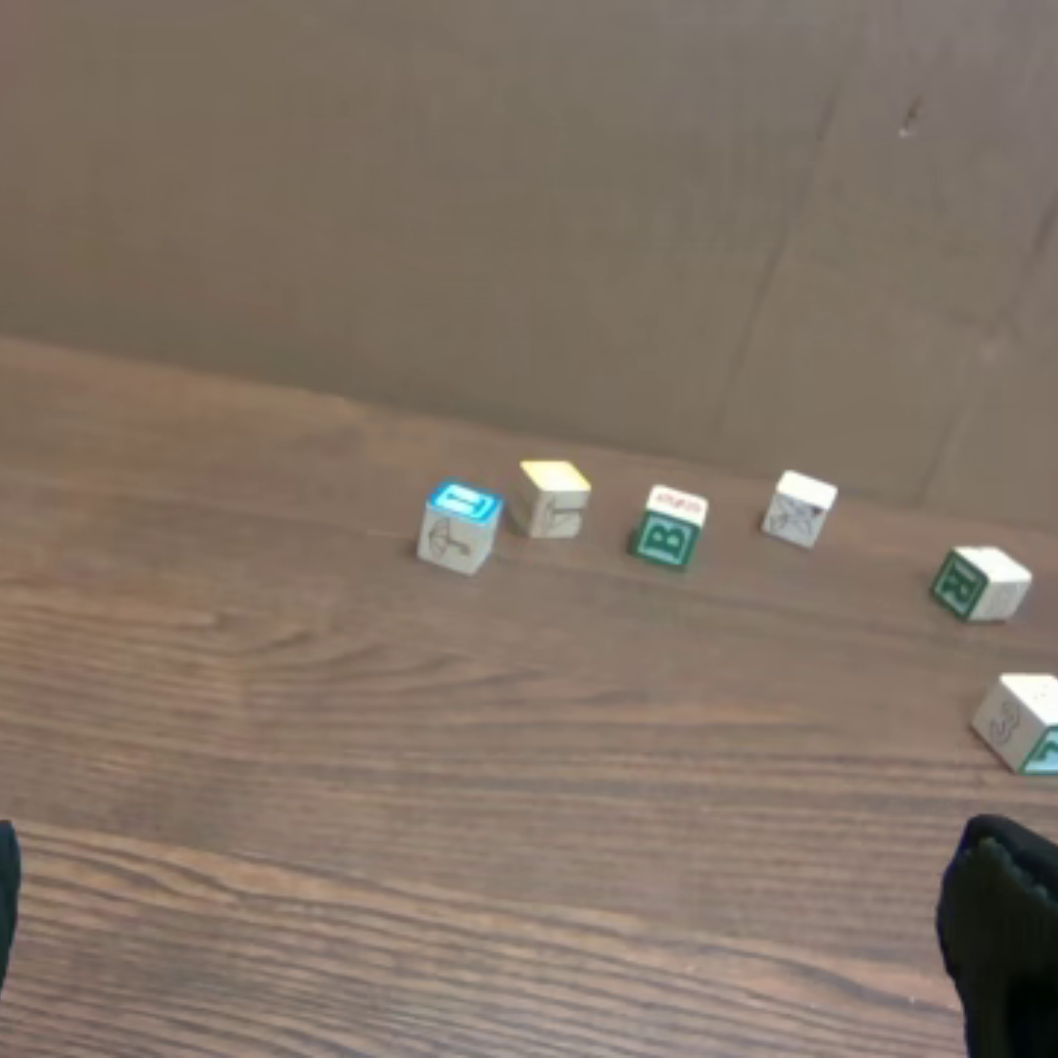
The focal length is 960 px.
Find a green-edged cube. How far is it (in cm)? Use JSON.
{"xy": [677, 509], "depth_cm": 49.6}
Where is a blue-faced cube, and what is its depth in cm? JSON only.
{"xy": [1035, 721], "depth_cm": 39.3}
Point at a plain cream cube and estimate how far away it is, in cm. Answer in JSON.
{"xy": [806, 498], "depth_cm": 54.2}
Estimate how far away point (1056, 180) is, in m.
0.536
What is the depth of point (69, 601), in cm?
39.4
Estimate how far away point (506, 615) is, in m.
0.440
